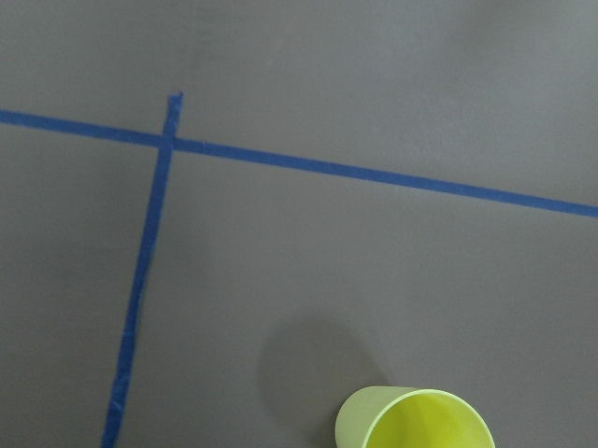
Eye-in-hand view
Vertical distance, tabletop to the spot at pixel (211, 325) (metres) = 0.000
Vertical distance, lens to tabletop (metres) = 0.331
